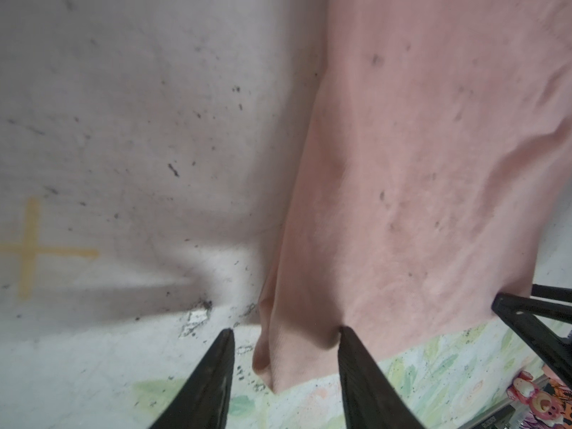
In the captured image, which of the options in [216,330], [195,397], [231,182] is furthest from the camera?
[216,330]

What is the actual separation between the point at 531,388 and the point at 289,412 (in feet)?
1.535

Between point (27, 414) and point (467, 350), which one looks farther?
point (467, 350)

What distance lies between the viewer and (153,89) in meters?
0.071

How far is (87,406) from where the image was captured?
0.100m

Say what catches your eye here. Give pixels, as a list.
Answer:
- T-shirt (436, 167)

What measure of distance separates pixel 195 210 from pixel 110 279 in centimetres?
3.7

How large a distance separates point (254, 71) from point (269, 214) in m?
0.050

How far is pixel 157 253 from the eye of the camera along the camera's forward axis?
90 millimetres

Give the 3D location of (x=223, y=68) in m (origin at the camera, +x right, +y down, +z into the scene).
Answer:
(-0.020, -0.044, 0.076)

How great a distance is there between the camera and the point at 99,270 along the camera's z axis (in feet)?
0.274

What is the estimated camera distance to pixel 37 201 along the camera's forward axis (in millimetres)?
70

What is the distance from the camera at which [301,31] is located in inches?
3.13

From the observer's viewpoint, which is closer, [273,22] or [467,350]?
[273,22]

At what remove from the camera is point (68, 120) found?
6.6 cm

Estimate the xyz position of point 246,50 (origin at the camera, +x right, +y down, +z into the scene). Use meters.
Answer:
(-0.013, -0.050, 0.077)

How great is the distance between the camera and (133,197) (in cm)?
8.0

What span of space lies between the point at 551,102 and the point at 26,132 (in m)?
0.198
